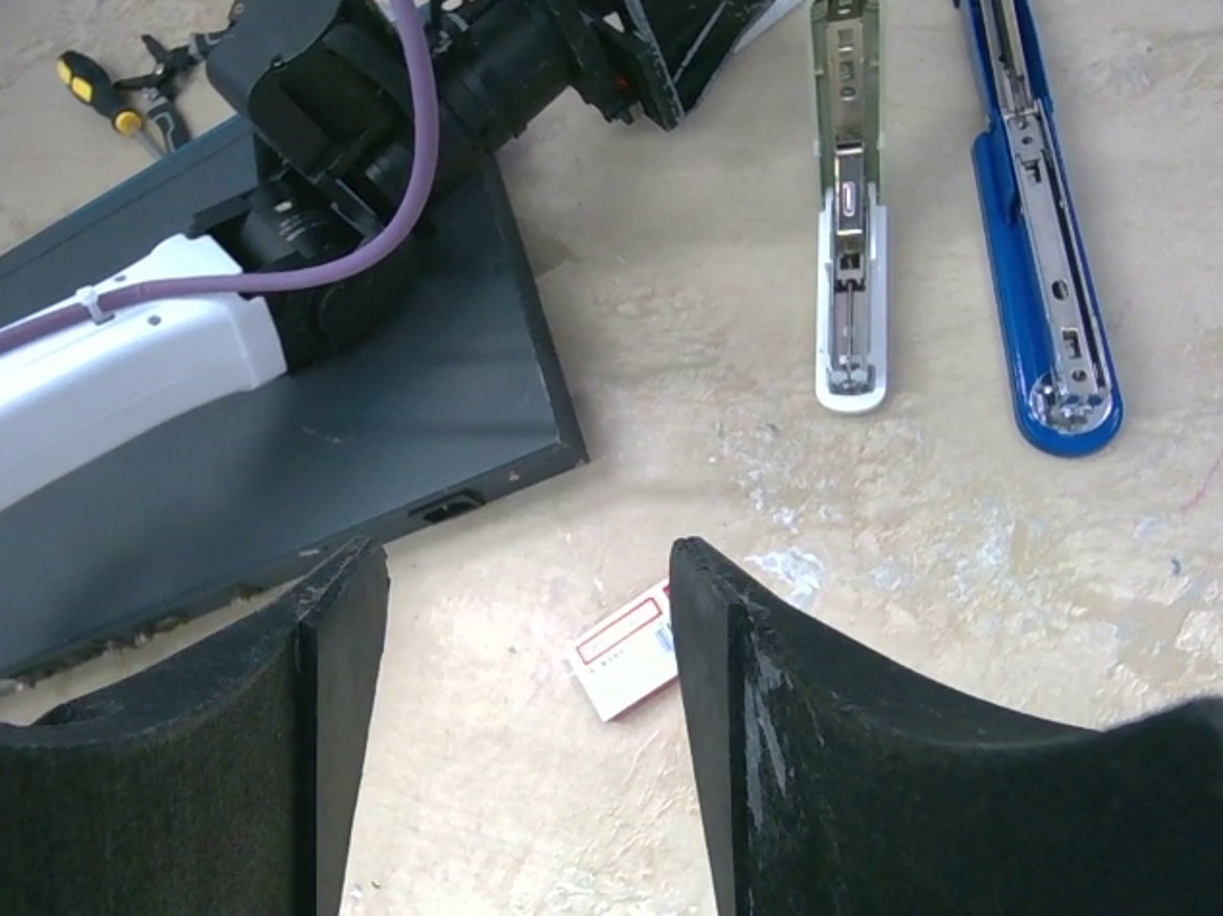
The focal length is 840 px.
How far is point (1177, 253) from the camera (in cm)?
34.0
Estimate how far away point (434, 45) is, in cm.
36.6
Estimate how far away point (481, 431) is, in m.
0.390
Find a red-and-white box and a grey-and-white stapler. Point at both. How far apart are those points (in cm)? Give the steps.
Red-and-white box: at (625, 650), depth ≈ 36.8 cm
Grey-and-white stapler: at (851, 213), depth ≈ 35.8 cm
Gap in the image plane ≈ 21.3 cm
Depth gap = 36.8 − 35.8 = 1.0 cm
Total distance = √(gap in the image plane² + depth gap²) = √(21.3² + 1.0²) = 21.3 cm
